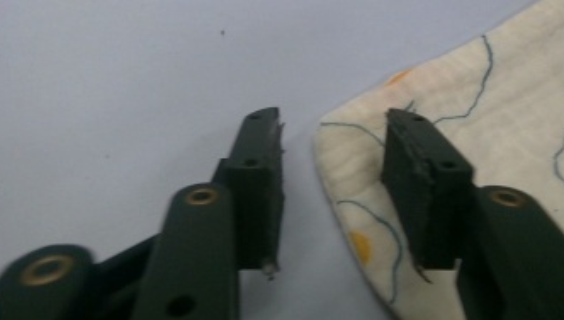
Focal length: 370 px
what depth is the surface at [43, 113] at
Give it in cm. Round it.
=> That's 13 cm.
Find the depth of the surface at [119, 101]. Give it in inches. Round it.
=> The camera is 5 in from the surface at [119, 101].
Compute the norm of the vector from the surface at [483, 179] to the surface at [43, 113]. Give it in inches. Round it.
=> That's roughly 5 in.
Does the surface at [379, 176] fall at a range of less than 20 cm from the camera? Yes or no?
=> Yes
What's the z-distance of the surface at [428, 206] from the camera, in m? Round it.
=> Close to 0.07 m.
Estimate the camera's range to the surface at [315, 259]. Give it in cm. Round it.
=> Around 10 cm.
